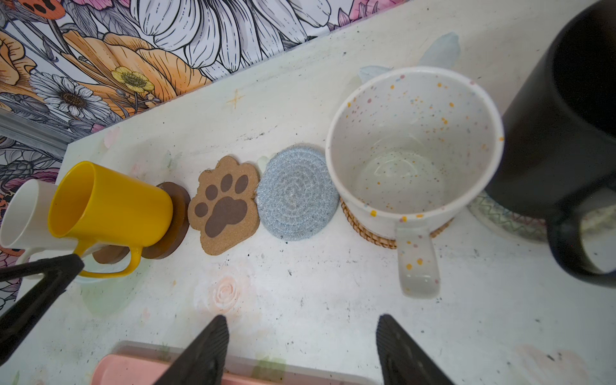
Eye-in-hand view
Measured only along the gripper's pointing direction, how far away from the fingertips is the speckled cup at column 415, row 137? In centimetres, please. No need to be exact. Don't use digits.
Twelve centimetres
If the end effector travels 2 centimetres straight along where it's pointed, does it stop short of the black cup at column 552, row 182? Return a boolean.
True
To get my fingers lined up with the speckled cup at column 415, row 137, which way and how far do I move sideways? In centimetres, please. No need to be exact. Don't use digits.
Ten centimetres to the right
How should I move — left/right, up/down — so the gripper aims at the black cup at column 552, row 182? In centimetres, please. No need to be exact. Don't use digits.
Fourteen centimetres to the right, four centimetres up
